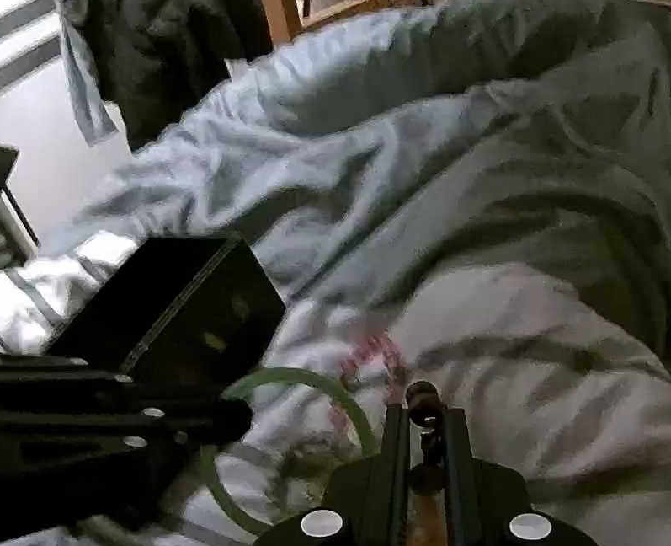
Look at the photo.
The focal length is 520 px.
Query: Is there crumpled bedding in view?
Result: Yes, crumpled grey bedding fills much of the view.
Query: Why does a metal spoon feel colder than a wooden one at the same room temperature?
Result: Metal conducts heat away from your hand faster than wood does.
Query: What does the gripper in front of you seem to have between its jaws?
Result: It seems to have something with dark round beads between its jaws.
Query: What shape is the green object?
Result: The green object is shaped like a ring.
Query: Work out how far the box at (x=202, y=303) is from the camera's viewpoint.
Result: approx. 28.3 cm
